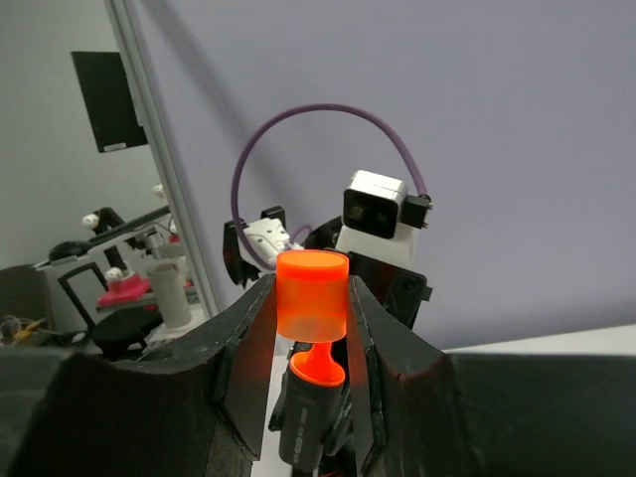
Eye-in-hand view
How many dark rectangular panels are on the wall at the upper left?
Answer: There is one dark rectangular panel on the wall.
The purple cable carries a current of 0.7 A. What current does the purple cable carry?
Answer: 0.7 A
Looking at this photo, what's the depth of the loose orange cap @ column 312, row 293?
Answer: 5.2 inches
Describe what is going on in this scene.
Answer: Two dark gripper fingers in the foreground hold a bright orange cylindrical piece above a black cylinder with an orange top. Behind them is black and white robotic equipment with a looping purple cable, in front of a plain pale panel. A cluttered work area is visible in the background on the left.
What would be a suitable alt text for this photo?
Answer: A robot gripper holding a bright orange piece over a black cylinder, with more robotic equipment behind.
